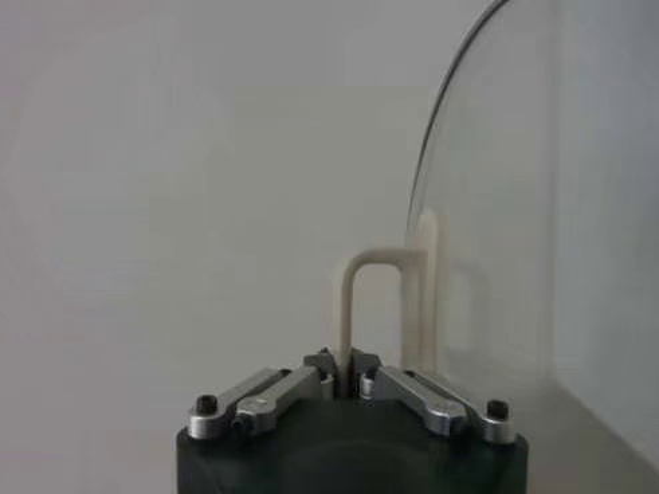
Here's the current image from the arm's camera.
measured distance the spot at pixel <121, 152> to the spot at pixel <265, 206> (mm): 185
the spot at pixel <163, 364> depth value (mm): 514
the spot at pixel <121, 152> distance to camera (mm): 516
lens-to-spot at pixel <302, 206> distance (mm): 497
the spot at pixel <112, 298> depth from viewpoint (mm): 516
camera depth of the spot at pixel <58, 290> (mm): 517
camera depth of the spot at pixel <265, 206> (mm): 501
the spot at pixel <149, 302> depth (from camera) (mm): 513
